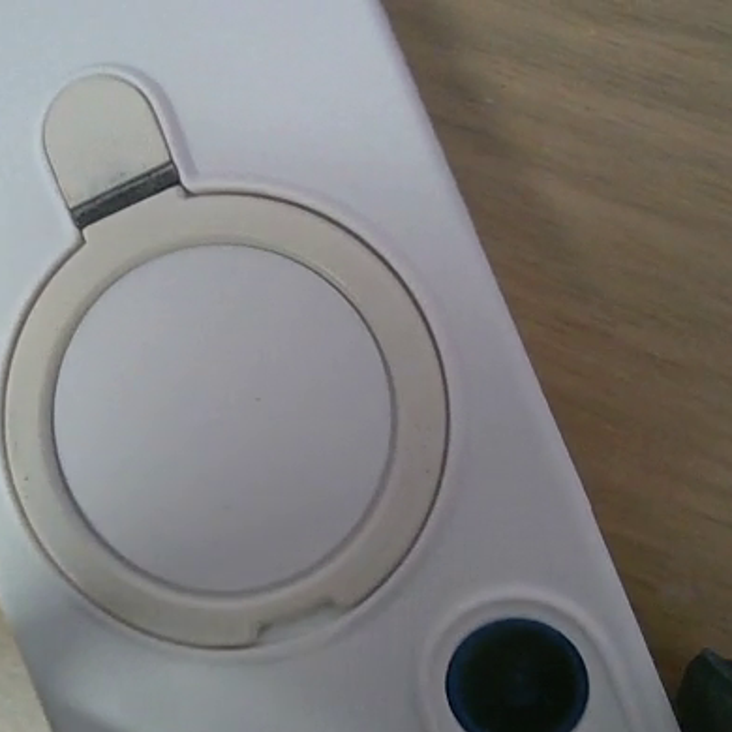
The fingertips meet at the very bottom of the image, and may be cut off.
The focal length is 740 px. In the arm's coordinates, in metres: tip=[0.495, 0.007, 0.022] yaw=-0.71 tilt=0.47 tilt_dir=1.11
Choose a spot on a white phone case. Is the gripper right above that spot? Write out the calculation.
White phone case: at (198, 620)
Going straight down, the gripper lands at: (335, 705)
Gap right in the image ≈ -0.015 m
Gap up in the image ≈ 0.013 m
Image right, in the arm's axes = (cos(yaw), sin(yaw)) = (cos(-0.71), sin(-0.71)) = (0.758, -0.652)
Image up, in the arm's axes = (-sin(yaw), cos(yaw)) = (0.652, 0.758)
Move = gap right · image right + gap up · image up = -0.015 · (0.758, -0.652) + 0.013 · (0.652, 0.758) = (-0.003, 0.020) m
New position = tip + move = (0.495, 0.007) + (-0.003, 0.020) = (0.492, 0.027) m
Distance to move = √((-0.003)² + 0.020²) = 0.02022 m
Lined up (within 0.02 m)? 0.02022 ≥ 0.02, so no
